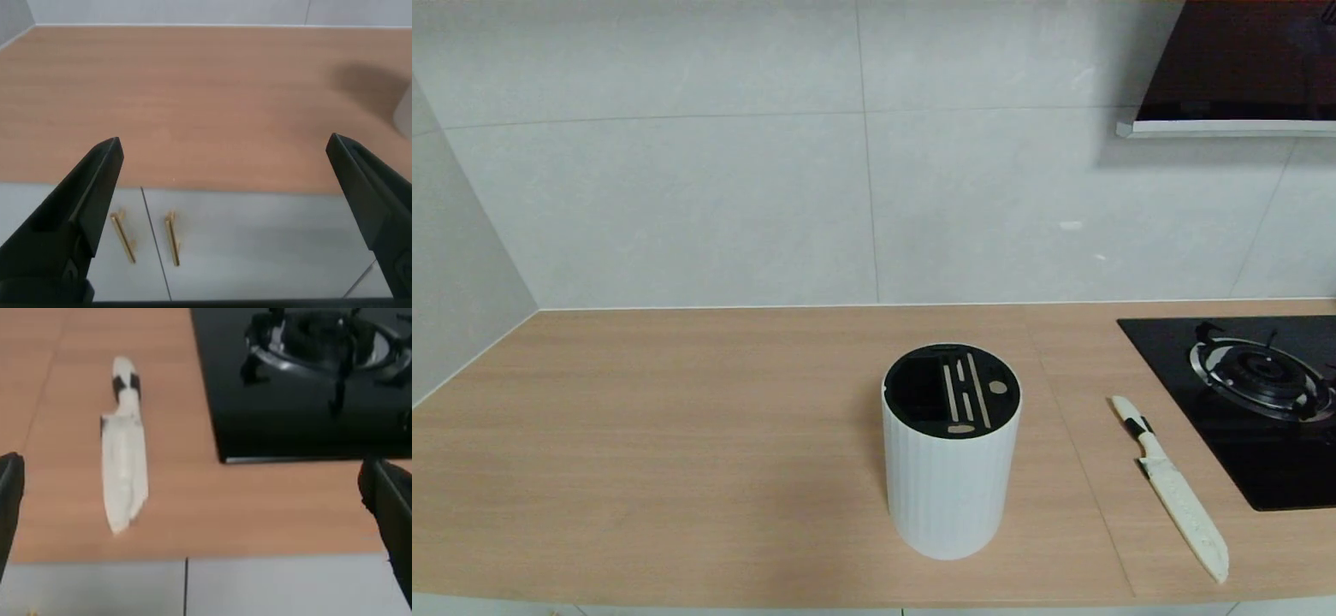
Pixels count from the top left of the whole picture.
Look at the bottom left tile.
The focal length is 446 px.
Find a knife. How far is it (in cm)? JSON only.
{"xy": [123, 460], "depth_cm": 37.6}
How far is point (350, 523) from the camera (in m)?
0.345
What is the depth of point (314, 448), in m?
0.396
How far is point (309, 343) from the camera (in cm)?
51.1
